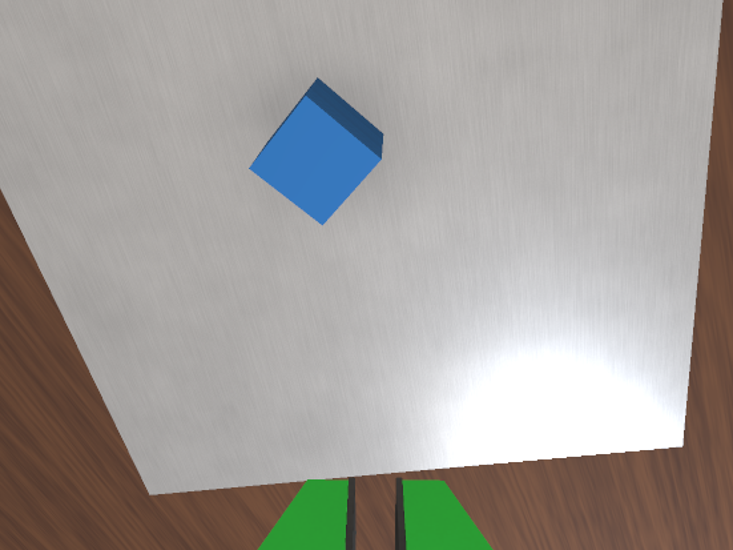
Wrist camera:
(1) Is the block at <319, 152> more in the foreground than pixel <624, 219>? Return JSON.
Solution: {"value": true}
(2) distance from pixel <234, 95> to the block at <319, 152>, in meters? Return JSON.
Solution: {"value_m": 0.061}
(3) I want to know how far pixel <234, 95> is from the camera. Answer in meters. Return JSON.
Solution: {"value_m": 0.273}
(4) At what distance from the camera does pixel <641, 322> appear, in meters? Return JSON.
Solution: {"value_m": 0.322}
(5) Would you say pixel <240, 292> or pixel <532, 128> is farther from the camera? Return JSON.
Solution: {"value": "pixel <240, 292>"}
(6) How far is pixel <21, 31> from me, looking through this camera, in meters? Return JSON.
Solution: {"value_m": 0.263}
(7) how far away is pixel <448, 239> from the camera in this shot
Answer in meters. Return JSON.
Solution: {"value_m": 0.303}
